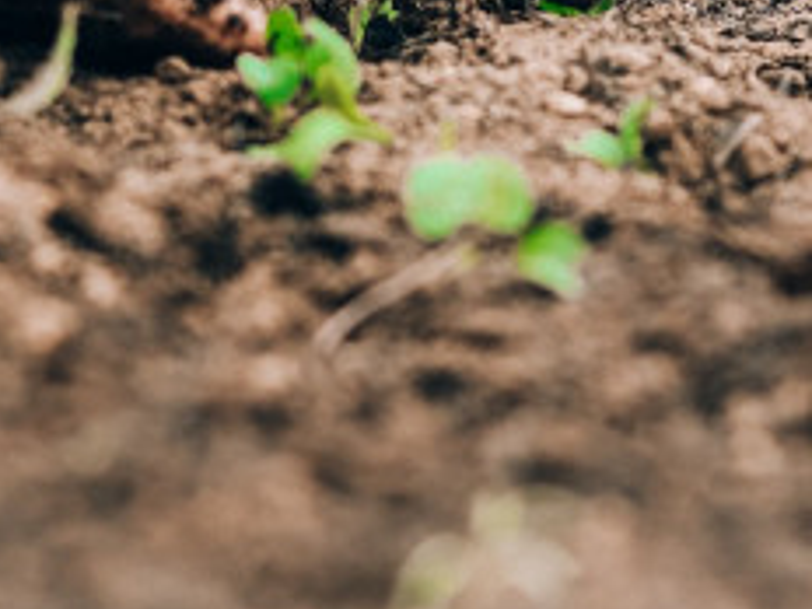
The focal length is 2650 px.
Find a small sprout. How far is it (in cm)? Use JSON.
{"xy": [495, 211], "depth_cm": 52.6}
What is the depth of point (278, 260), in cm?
53.8
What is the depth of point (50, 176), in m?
0.559
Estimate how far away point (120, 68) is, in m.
0.630
